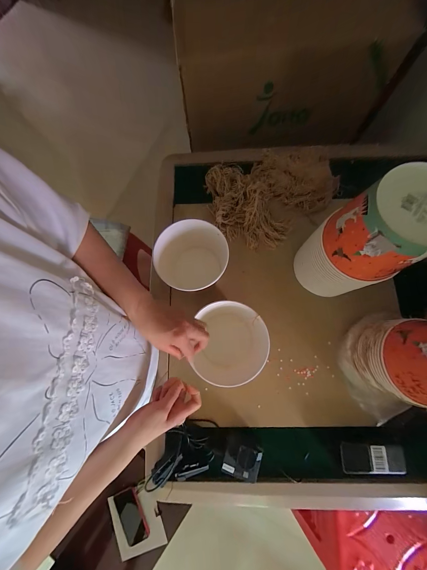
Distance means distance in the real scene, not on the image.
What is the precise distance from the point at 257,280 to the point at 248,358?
210 mm

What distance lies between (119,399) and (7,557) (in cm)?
14.6

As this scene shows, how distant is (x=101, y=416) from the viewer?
267mm

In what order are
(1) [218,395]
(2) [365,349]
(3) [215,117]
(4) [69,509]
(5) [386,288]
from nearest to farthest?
(4) [69,509] < (2) [365,349] < (1) [218,395] < (5) [386,288] < (3) [215,117]

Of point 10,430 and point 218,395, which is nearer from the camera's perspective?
point 10,430

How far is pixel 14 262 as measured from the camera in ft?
0.610

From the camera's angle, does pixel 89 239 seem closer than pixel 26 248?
No

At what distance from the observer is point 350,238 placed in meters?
0.345

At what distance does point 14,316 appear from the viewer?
0.183 m

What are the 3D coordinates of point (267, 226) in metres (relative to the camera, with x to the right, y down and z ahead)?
(0.151, -0.162, 0.593)

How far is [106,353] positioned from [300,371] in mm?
447

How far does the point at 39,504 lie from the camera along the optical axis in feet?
0.646

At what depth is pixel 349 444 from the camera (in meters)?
0.469

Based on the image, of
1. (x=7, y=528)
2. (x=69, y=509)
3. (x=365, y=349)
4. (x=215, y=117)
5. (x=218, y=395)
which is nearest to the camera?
(x=7, y=528)

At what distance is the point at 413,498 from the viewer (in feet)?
1.552

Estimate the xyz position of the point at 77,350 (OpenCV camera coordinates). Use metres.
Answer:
(-0.150, 0.072, 0.235)

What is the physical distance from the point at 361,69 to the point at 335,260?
2.076 feet

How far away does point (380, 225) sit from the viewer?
29.5cm

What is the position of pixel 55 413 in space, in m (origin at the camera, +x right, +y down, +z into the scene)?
(-0.158, 0.128, 0.213)

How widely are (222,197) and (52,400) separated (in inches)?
21.62

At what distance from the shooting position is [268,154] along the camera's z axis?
64.1cm

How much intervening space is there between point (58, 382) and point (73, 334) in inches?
1.91

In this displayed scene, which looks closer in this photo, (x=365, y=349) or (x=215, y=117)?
(x=365, y=349)
